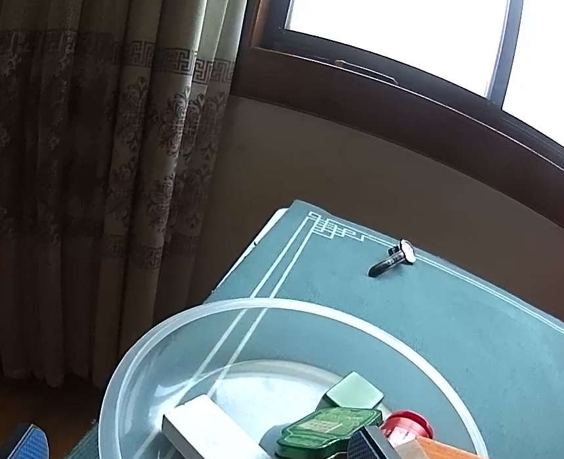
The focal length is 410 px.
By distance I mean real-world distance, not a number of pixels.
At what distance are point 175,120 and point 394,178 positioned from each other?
43.4 cm

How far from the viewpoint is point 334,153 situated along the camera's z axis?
811 mm

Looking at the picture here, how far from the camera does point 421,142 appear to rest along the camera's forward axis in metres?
0.770

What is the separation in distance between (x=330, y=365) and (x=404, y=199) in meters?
0.588

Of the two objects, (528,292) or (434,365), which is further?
(528,292)

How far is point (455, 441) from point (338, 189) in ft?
2.116

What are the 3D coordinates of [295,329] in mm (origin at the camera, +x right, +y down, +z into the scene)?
(10, 72, 287)

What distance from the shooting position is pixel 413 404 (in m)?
0.250

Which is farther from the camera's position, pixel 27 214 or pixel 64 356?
pixel 64 356

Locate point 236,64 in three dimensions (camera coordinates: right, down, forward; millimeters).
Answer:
(-80, -352, 801)

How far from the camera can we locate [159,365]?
8.34 inches

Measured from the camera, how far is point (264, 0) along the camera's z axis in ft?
2.529

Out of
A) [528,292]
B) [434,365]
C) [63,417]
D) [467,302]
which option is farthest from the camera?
[63,417]

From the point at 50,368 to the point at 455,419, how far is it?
966mm

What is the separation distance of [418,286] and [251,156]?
1.617ft

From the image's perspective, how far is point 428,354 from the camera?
33.8 cm

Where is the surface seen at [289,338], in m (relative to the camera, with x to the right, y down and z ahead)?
(0.007, 0.079, 0.290)

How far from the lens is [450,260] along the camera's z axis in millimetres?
808

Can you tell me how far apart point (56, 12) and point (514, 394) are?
875mm

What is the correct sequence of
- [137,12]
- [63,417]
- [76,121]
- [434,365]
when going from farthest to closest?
1. [63,417]
2. [76,121]
3. [137,12]
4. [434,365]

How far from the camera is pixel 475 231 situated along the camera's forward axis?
0.784 meters

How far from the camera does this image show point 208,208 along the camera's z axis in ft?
2.936

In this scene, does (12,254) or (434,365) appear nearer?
(434,365)
